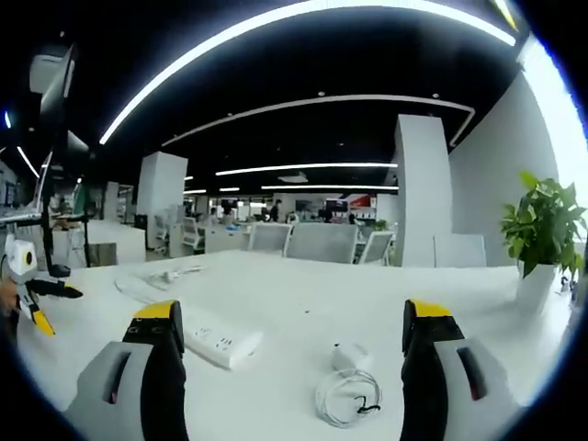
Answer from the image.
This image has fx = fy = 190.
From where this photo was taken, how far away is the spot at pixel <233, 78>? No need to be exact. The camera is 2.0 m from the spot at pixel <233, 78>.
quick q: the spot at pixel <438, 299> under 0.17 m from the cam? no
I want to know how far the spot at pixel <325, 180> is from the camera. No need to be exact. Close to 4.7 m.
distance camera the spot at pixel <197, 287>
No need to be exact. It's about 0.5 m away.
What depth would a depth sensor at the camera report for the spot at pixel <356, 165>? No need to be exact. Roughly 4.1 m.
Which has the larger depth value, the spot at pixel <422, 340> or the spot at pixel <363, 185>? The spot at pixel <363, 185>, I'd say.
